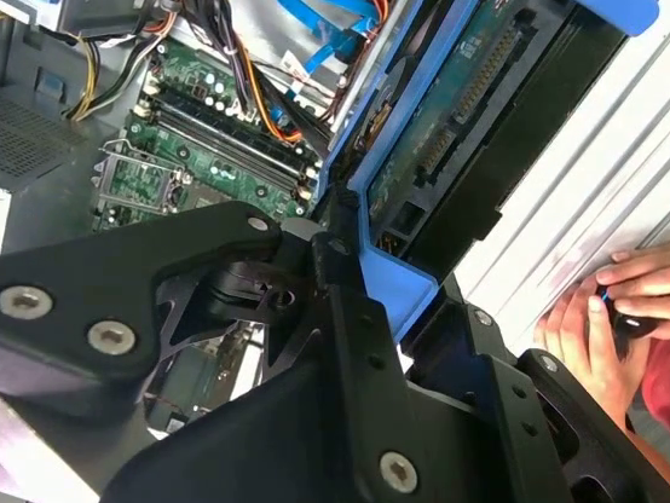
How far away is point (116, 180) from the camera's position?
1.448ft

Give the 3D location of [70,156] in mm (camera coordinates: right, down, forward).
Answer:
(-196, -70, 363)

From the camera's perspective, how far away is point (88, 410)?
2.51 inches

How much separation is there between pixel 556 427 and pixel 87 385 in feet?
0.309

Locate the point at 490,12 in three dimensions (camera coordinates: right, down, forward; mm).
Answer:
(38, -59, 118)

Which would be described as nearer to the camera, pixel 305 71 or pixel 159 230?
pixel 159 230

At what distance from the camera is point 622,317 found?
1.448 feet

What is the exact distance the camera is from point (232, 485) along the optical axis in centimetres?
5.9

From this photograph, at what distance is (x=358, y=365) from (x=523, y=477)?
30 mm

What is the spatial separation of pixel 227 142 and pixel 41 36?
16.8 cm

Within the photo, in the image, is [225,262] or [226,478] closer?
[226,478]

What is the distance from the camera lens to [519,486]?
0.069 meters

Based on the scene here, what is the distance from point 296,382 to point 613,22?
0.305 feet

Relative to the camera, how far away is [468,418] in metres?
0.087

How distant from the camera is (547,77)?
103 millimetres

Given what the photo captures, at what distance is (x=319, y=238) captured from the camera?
11.4 cm

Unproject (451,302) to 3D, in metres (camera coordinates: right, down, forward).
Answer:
(0.031, 0.014, 0.128)

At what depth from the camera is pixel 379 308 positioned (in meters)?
0.094

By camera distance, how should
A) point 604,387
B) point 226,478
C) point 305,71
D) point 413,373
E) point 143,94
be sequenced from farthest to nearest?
point 604,387, point 143,94, point 305,71, point 413,373, point 226,478

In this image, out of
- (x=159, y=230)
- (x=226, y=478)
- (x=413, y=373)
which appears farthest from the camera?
(x=413, y=373)

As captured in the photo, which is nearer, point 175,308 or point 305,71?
point 175,308

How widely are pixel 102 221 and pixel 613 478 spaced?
46.7cm

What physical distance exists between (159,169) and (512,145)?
0.381 m
